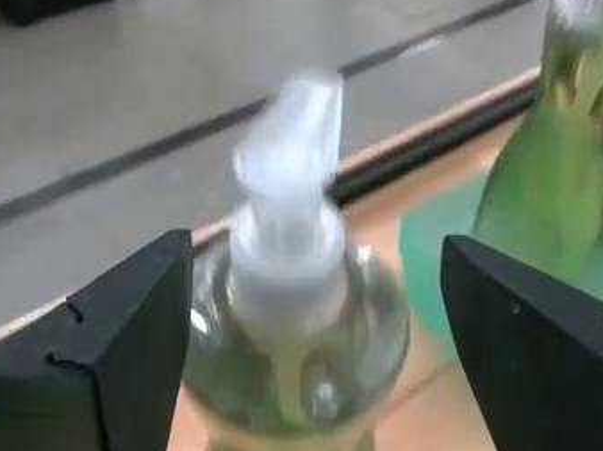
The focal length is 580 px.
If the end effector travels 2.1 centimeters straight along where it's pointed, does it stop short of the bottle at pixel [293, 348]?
No
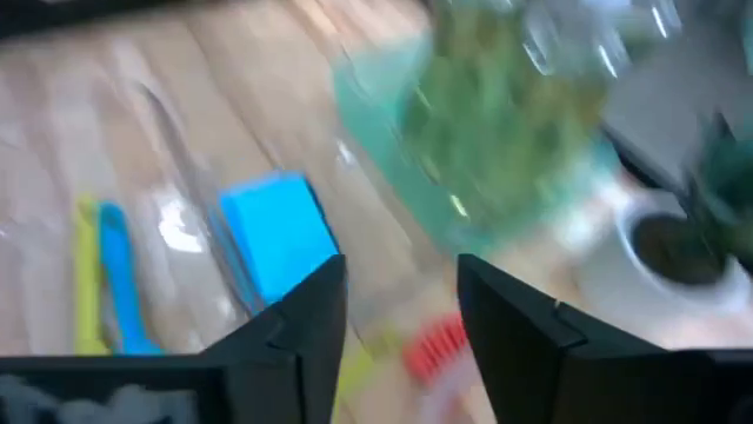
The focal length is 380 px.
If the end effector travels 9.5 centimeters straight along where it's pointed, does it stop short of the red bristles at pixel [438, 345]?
Yes
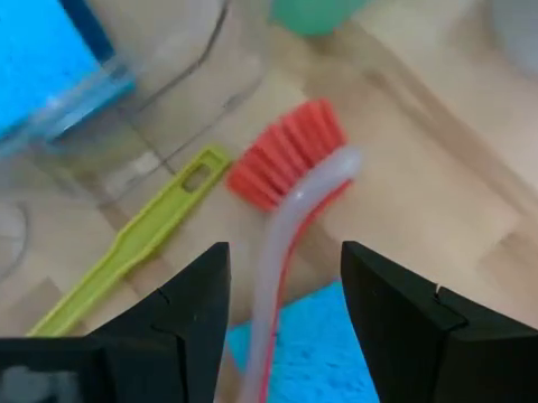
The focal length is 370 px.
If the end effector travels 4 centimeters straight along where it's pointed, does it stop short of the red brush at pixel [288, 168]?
Yes
